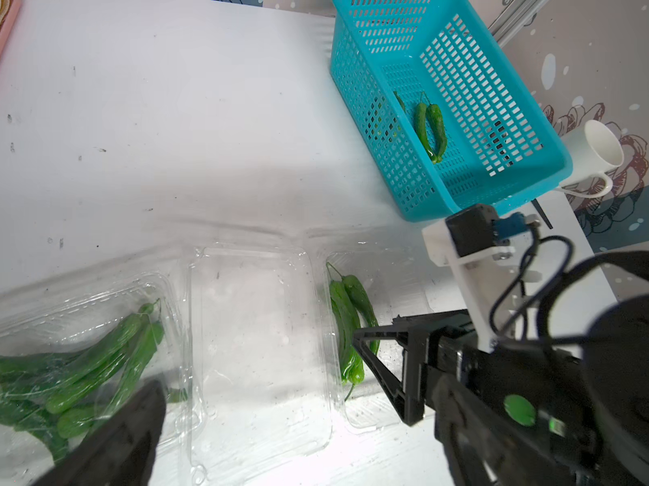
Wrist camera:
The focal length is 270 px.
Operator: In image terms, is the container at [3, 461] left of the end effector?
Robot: Yes
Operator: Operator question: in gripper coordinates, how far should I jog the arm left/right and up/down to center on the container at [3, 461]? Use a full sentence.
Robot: In the gripper frame, pointing the fingers straight at the container at [3, 461] calls for a shift of 23.7 centimeters to the left and 16.4 centimeters down.
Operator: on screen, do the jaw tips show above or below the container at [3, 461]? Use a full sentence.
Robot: The jaw tips appear above the container at [3, 461] in the photo.
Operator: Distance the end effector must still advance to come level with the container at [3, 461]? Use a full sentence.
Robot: The along-axis distance from the fingertips to the container at [3, 461] works out to 5.8 centimeters.
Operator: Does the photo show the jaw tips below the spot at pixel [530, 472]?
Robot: No.
